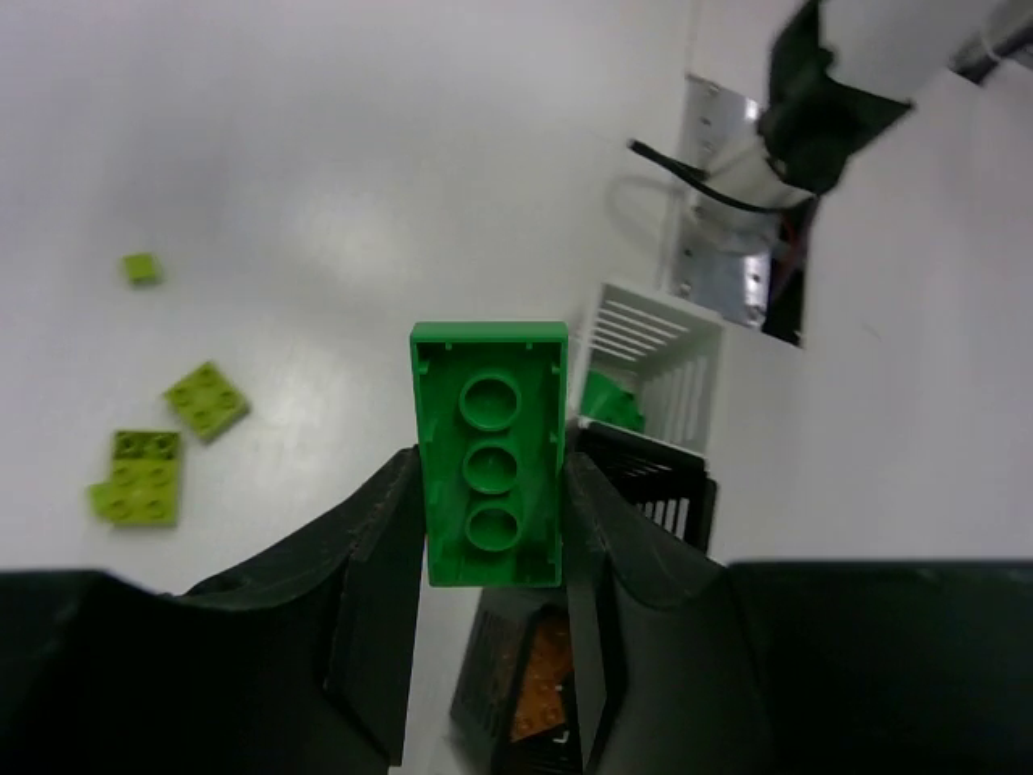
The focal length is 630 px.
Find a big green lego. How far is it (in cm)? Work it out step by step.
Pixel: (489, 380)
Edge pixels: (420, 454), (562, 454)
Size in the image = 562 − 420 = 142 px
True size ≈ 3.1 cm
Depth = focal length × true size ÷ size in the image = 630 × 3.1 ÷ 142 = 13.8 cm
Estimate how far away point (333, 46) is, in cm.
42.7
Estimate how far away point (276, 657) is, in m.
0.06
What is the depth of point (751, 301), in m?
0.48
